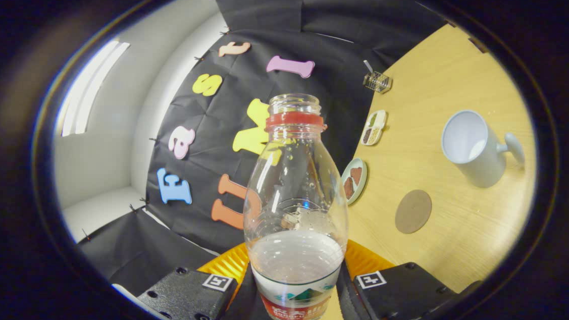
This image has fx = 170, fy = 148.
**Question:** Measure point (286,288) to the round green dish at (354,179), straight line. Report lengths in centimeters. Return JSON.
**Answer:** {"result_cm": 55.0}

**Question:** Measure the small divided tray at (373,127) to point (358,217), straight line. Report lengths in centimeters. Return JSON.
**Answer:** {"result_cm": 42.3}

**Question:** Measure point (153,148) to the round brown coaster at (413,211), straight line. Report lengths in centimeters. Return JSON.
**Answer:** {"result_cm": 155.2}

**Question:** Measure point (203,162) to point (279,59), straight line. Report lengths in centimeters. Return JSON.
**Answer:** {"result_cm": 87.4}

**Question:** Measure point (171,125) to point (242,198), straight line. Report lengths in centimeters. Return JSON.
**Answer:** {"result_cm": 83.0}

